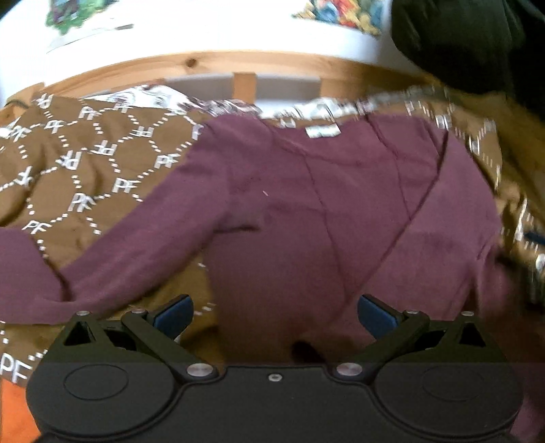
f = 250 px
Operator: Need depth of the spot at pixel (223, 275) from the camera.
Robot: approx. 0.214 m
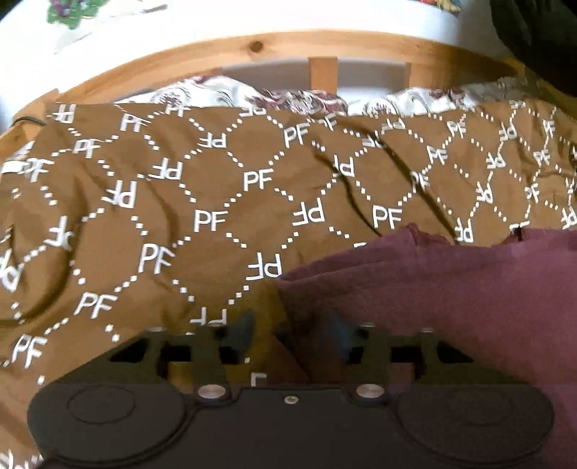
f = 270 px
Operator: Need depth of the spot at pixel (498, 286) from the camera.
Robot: approx. 0.198 m
